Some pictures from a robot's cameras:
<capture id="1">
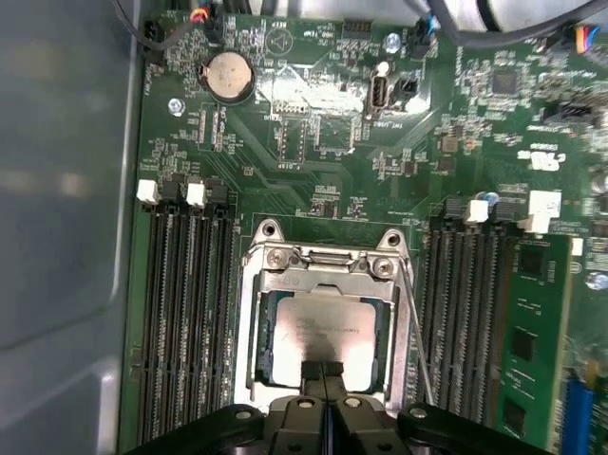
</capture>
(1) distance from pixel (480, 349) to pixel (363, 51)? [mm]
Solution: approx 143 mm
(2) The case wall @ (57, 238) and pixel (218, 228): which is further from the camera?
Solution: Pixel (218, 228) lies farther out.
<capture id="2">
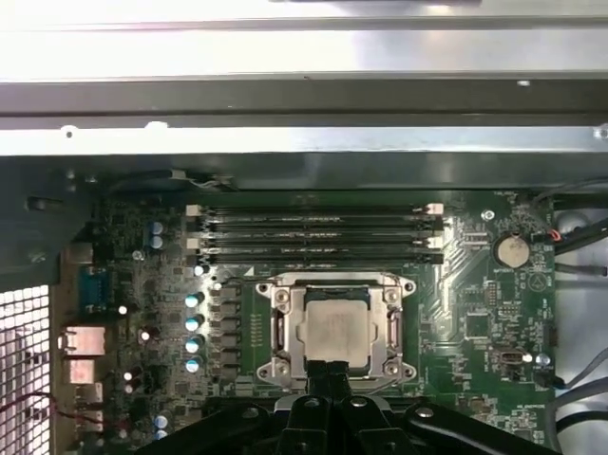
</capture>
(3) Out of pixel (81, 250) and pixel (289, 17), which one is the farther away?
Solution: Pixel (289, 17), I'd say.
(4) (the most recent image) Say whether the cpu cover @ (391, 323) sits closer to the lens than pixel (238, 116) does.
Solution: nope
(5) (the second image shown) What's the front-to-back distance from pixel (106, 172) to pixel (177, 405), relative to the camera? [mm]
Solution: 60 mm farther.
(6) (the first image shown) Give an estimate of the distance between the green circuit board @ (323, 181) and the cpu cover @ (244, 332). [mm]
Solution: That's roughly 76 mm.
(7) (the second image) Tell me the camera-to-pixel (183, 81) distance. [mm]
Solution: 95 mm.
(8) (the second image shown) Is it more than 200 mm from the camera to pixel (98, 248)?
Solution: yep
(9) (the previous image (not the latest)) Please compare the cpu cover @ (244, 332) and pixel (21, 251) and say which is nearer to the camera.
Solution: Pixel (21, 251), I think.
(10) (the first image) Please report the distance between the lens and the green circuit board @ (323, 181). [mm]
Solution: About 169 mm from the camera.
